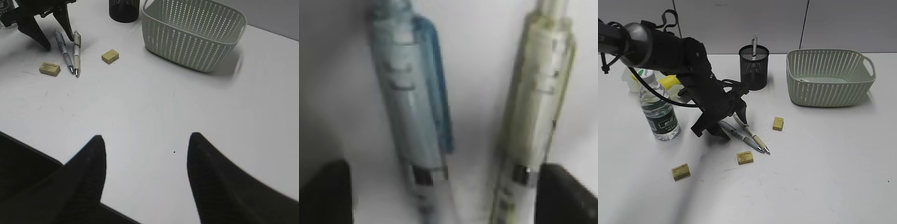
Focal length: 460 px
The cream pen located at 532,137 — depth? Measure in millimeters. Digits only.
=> 126
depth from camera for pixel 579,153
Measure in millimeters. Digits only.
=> 148
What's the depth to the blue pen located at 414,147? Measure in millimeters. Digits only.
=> 115
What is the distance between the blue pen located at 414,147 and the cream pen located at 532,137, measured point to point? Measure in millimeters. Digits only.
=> 33
